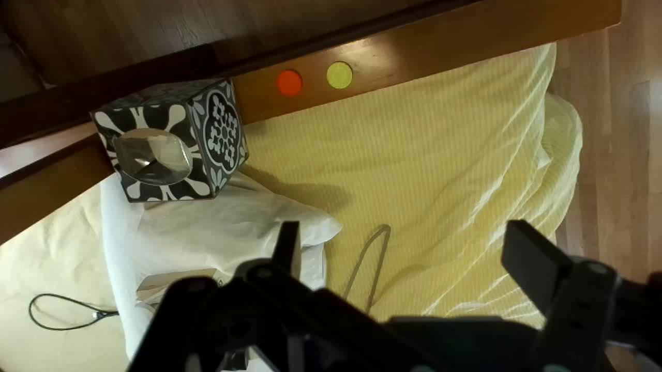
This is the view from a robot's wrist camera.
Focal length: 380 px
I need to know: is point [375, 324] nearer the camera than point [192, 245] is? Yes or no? yes
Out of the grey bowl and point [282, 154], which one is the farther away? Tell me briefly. I don't see a grey bowl.
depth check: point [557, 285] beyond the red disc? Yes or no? no
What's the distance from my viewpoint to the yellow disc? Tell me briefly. I'd estimate 50.6 cm.
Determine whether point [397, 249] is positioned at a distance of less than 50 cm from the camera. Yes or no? no
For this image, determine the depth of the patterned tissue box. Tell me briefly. 46.7 cm from the camera.
